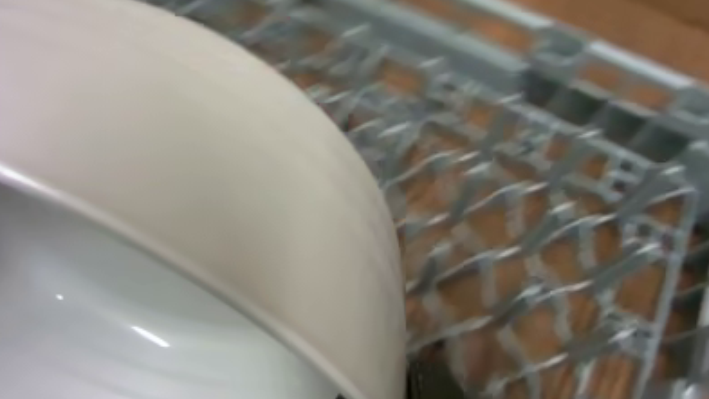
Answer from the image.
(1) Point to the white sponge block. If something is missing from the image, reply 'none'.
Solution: none
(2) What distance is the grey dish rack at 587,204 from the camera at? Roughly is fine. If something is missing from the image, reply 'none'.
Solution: 41 centimetres
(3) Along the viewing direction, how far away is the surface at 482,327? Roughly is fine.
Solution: 37 centimetres
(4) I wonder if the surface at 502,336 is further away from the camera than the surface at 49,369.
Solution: Yes
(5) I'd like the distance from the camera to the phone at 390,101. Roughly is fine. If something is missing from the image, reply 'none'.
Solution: none
